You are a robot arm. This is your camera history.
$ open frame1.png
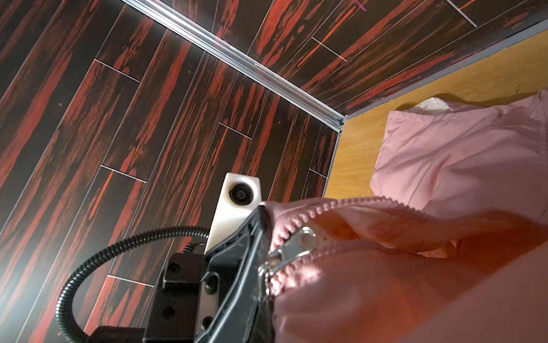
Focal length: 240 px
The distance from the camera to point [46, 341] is fifty-three centimetres.
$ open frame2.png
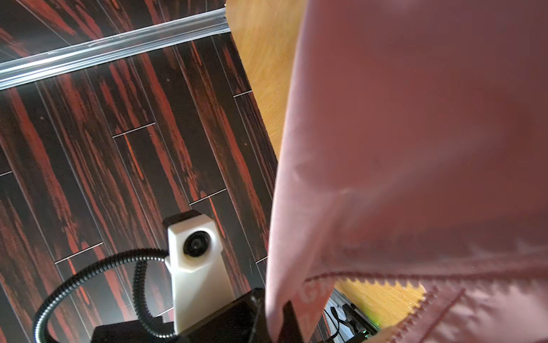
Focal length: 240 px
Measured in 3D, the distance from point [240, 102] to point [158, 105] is twenty-three centimetres.
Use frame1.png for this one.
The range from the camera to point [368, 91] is seventy centimetres.
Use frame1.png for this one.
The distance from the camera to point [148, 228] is sixty-two centimetres.
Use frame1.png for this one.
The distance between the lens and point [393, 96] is sixty-four centimetres.
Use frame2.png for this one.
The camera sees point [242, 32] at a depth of fifty-five centimetres.
